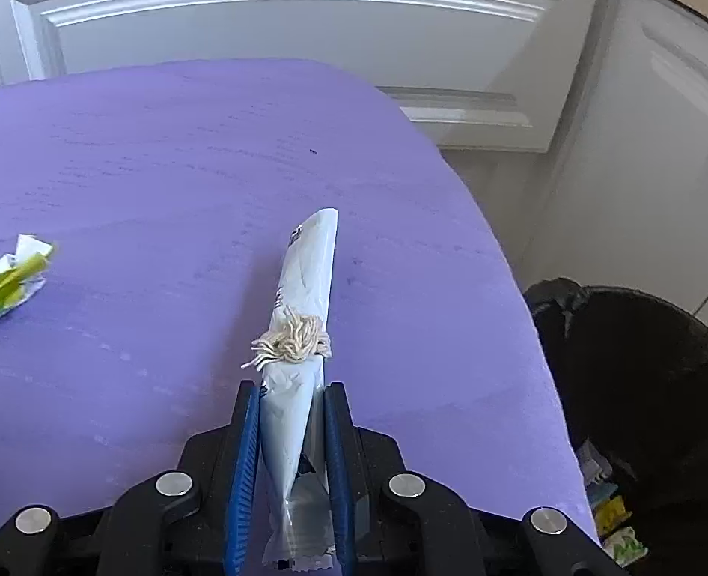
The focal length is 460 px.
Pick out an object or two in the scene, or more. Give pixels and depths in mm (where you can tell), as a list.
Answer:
- rolled white packet (304, 317): 127 mm
- black trash bin (689, 445)

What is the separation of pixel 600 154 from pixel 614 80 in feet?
0.37

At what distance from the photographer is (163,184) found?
0.646 feet

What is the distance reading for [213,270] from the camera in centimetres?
16.5

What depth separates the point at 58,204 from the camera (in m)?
0.18

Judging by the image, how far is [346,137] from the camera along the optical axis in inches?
9.38

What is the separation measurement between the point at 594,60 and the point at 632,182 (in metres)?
0.19

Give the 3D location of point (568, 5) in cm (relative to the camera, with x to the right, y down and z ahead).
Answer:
(29.9, -36.7, 48.2)

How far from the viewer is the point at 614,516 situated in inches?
12.82

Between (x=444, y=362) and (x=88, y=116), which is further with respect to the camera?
(x=88, y=116)

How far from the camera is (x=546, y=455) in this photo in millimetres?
129

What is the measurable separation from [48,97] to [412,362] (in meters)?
0.29

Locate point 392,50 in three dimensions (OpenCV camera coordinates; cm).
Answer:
(5.4, -28.5, 50.5)

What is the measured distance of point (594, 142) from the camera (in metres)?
0.60

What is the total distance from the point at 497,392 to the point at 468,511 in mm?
77

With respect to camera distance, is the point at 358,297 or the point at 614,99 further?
the point at 614,99

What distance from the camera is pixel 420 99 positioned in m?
0.57

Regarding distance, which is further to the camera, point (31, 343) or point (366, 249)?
point (366, 249)
